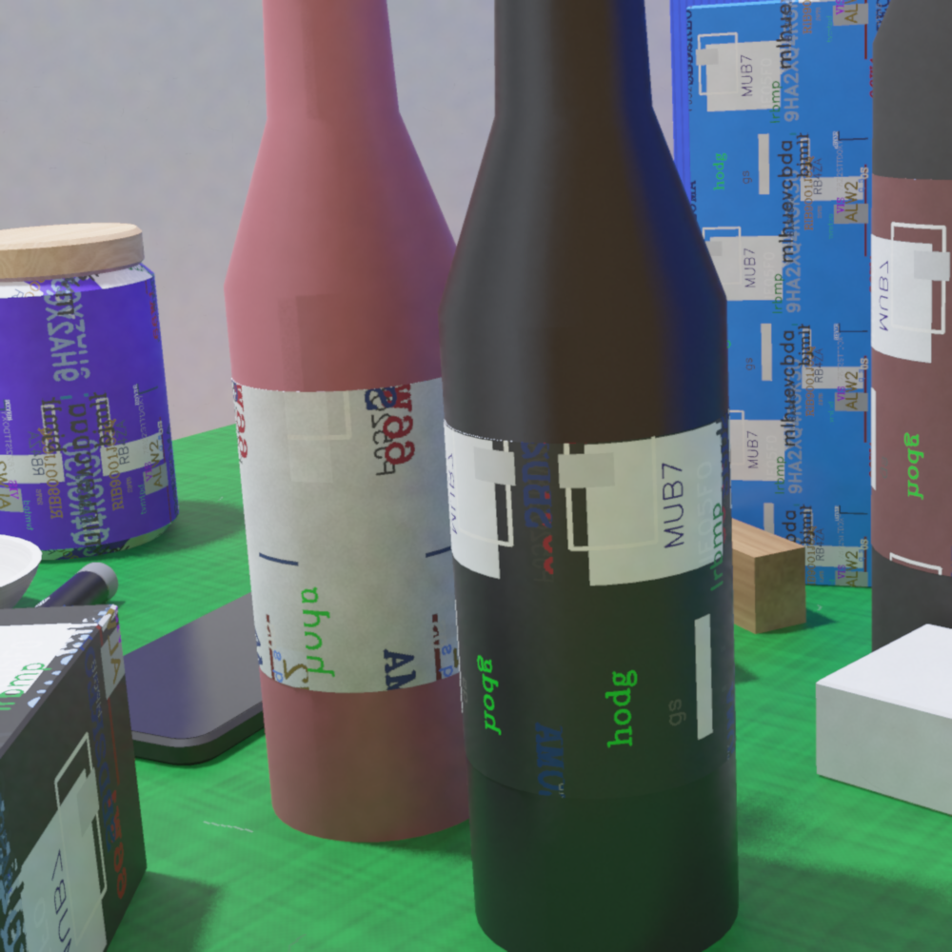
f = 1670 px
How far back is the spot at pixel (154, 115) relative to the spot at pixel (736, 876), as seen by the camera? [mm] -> approx. 755 millimeters
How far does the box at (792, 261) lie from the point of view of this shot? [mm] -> approx. 565 millimeters
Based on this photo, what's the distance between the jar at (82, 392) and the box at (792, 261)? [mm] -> approx. 282 millimeters
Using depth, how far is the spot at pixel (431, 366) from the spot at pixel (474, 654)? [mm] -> approx. 79 millimeters
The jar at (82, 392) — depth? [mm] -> approx. 659 millimeters
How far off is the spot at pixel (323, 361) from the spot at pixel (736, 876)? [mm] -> approx. 149 millimeters
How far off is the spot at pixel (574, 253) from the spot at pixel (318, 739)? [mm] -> approx. 154 millimeters
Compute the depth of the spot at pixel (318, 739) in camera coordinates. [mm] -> approx. 413 millimeters
